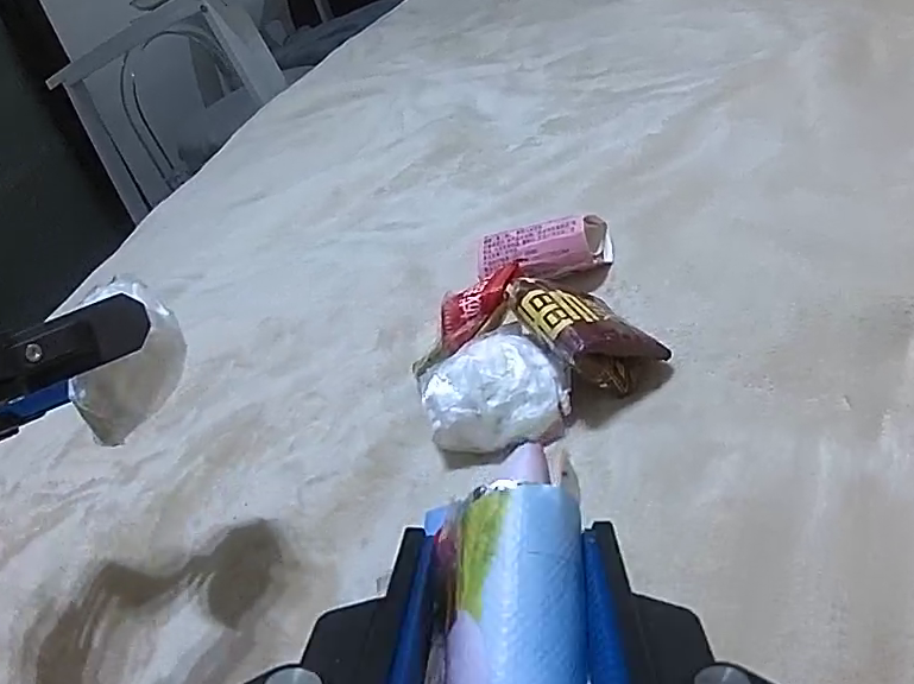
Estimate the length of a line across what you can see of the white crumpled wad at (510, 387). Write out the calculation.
Real span ≈ 5.6 cm
Endpoints: (425, 412), (559, 373)
Span in the image = √((559 - 425)² + (412 - 373)²) = 140 px
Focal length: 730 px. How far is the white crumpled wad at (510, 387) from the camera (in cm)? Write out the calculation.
Depth = focal length · real span / span in the image = 730 · 5.6 / 140 = 29.2 cm
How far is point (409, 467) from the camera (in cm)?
30.8
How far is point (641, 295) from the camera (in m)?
0.337
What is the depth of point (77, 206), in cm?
147.9
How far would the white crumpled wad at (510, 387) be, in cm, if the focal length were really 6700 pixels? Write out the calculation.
Depth = focal length · real span / span in the image = 6700 · 5.6 / 140 = 268.0 cm
